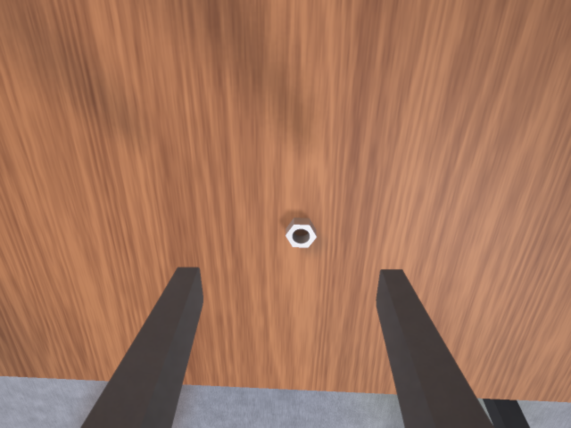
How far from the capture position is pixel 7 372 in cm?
26.9

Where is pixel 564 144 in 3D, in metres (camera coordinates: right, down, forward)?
(0.119, -0.030, 0.176)

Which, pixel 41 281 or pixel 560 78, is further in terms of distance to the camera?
pixel 41 281

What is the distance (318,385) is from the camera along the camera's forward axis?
10.38 inches

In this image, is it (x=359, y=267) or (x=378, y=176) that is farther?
(x=359, y=267)

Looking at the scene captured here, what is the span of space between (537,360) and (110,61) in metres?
0.28

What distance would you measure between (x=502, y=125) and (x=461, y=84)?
0.03 metres

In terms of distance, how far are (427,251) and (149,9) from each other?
164 mm

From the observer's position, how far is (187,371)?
0.859 ft

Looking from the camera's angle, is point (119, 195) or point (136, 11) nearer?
point (136, 11)

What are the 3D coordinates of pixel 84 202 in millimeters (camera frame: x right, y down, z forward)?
(-98, -5, 201)

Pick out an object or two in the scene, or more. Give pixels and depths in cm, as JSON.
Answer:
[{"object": "nut", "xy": [302, 239], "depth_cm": 20.3}]

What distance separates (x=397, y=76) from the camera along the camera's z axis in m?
0.17

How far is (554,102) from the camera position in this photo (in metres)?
0.17

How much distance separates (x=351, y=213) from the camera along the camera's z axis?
0.20 metres

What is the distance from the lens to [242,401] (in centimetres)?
162.4

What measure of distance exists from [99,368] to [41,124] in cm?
16.1

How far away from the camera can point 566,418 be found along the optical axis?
1.60m
